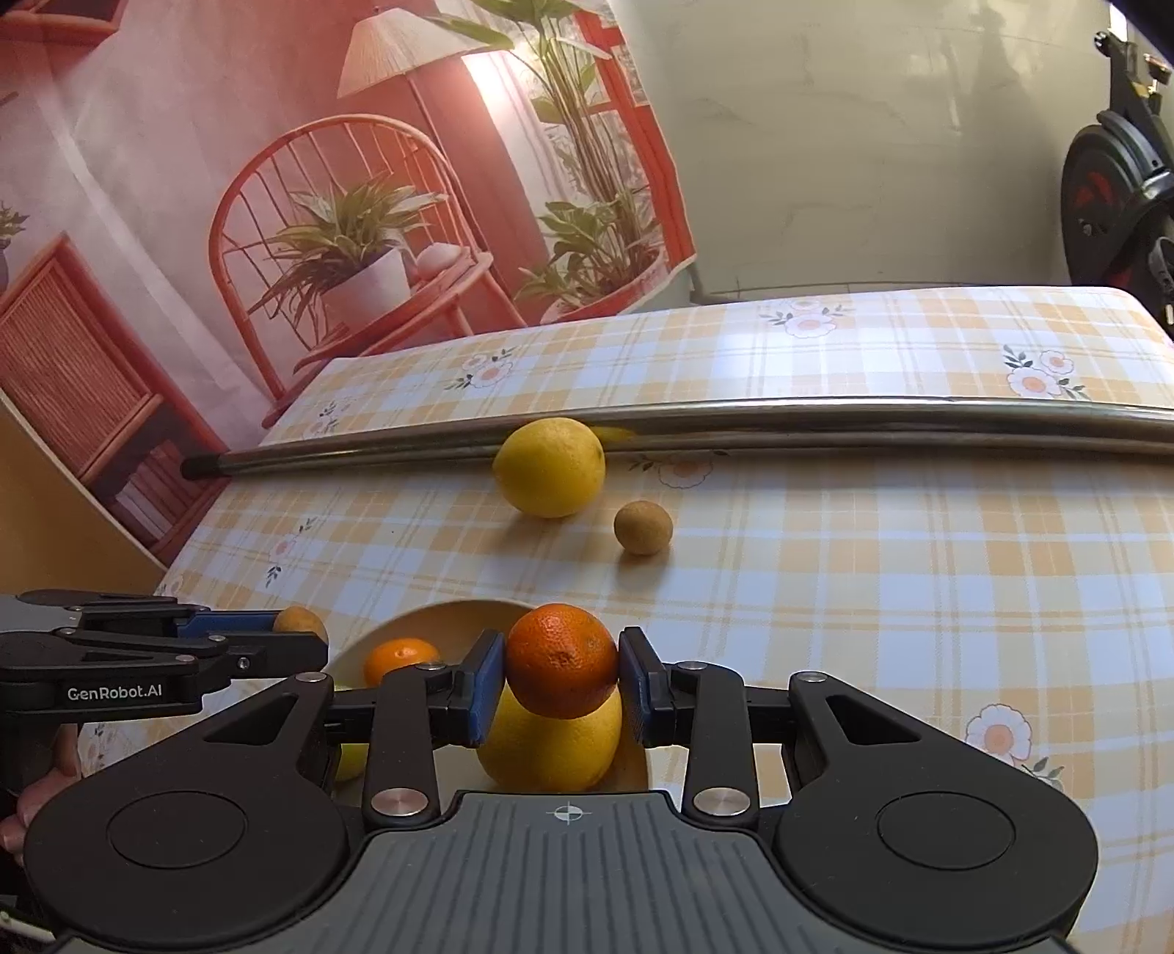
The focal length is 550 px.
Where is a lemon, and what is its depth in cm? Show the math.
Pixel: (548, 468)
Edge pixels: (500, 489), (602, 447)
Size in pixels = √((602 - 500)² + (489 - 447)²) = 110 px
Actual size ≈ 6.0 cm
Depth = focal length × actual size / size in pixels = 550 × 6.0 / 110 = 30.0 cm
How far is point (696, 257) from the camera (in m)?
1.19
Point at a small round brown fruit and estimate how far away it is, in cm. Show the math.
Pixel: (642, 525)
Edge pixels: (613, 528), (673, 528)
Size in pixels = 673 - 613 = 60 px
Actual size ≈ 2.9 cm
Depth = focal length × actual size / size in pixels = 550 × 2.9 / 60 = 26.6 cm
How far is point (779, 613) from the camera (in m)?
0.23
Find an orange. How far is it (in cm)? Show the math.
Pixel: (560, 654)
Edge pixels: (561, 604), (561, 718)
Size in pixels = 718 - 604 = 114 px
Actual size ≈ 2.9 cm
Depth = focal length × actual size / size in pixels = 550 × 2.9 / 114 = 14.0 cm
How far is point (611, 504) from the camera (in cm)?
31.1
